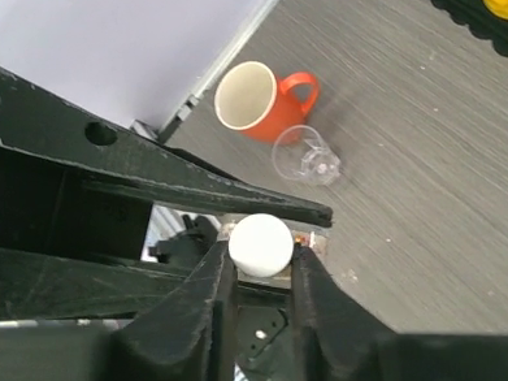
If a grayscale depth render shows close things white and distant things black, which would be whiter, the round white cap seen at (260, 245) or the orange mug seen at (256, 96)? The round white cap.
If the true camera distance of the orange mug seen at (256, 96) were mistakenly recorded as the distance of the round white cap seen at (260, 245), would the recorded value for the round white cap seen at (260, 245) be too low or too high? Too high.
